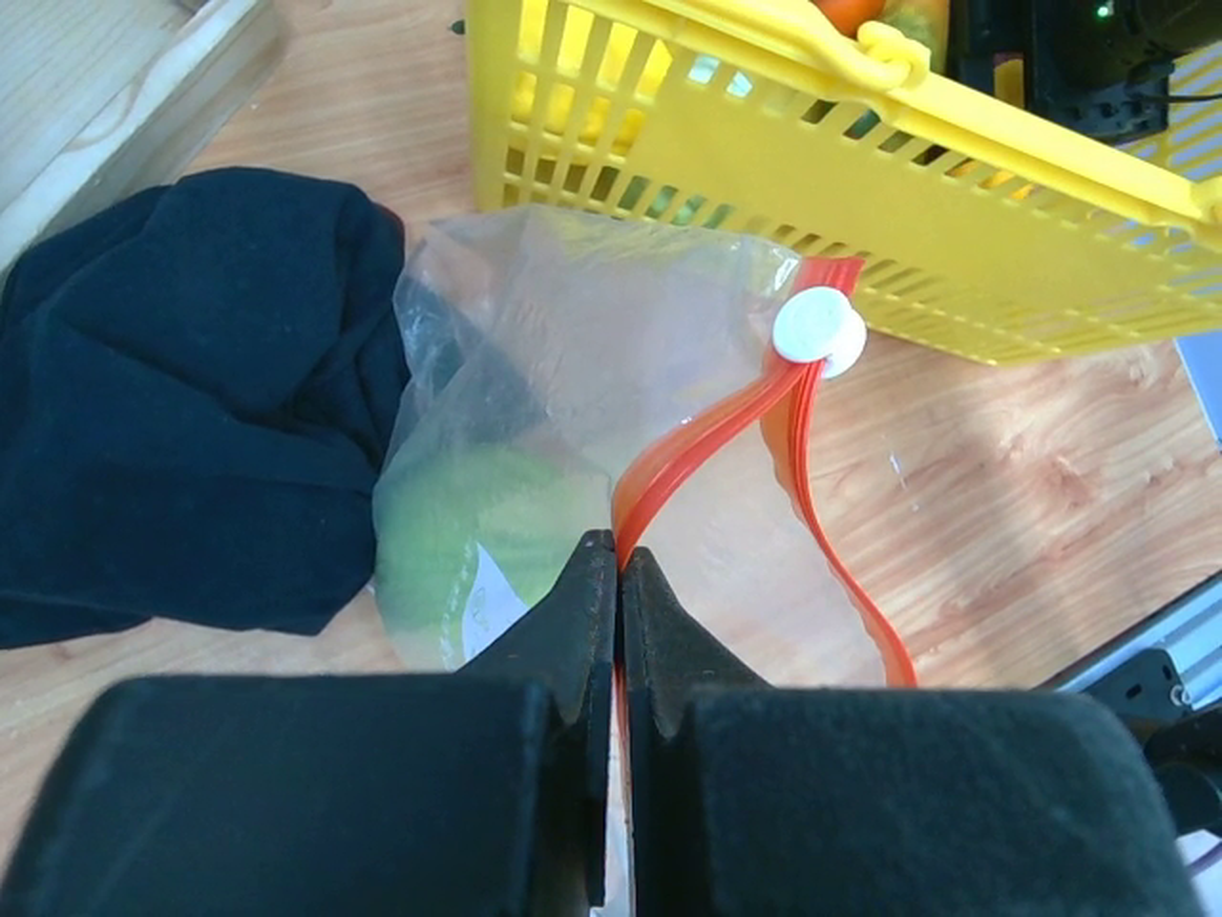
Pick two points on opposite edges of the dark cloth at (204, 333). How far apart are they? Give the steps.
True span ≈ 18.9 cm
Edge pixels: (204, 174), (204, 623)
Span in the image = 623 − 174 = 449 px
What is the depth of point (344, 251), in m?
0.340
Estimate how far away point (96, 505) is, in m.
0.257
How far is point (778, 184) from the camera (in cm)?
31.5
